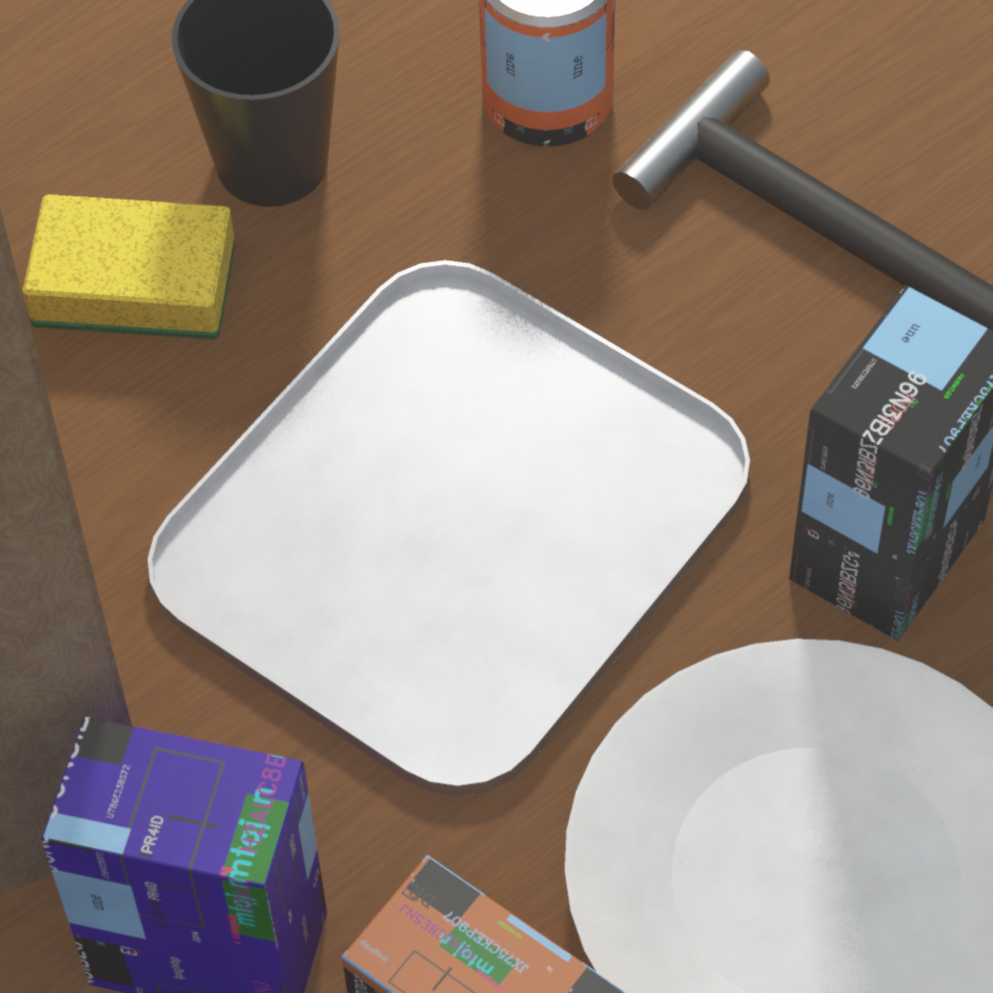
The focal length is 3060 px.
In the real scene, the hammer at <788, 189> and the box at <897, 464> are separated by 0.29 m, point to point.
Relative to the camera, the hammer at <788, 189> sits at a depth of 1.67 m.
The picture puts the box at <897, 464> at a depth of 1.42 m.
